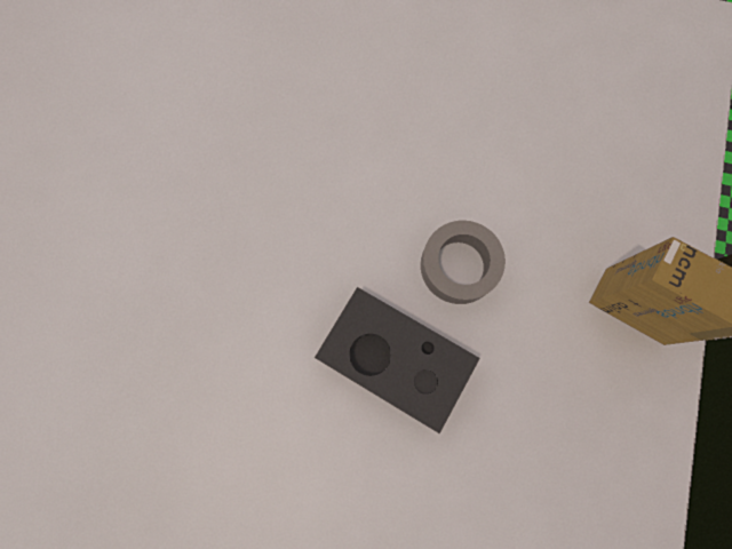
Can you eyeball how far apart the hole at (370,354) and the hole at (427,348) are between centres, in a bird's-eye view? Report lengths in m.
approx. 0.03 metres
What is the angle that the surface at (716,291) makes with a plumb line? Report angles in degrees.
approx. 90°
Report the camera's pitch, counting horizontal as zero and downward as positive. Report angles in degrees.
approx. 78°
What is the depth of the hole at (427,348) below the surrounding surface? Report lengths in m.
approx. 0.01 metres
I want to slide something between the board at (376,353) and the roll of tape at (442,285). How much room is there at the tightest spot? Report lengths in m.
approx. 0.02 metres
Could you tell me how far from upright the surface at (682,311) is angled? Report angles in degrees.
approx. 0°
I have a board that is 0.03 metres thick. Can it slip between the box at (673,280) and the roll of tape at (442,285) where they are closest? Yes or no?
yes
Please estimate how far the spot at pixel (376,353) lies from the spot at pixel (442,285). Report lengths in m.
approx. 0.06 metres
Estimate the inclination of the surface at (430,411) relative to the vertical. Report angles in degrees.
approx. 90°
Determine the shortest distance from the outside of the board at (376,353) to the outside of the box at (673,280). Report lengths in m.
approx. 0.08 metres
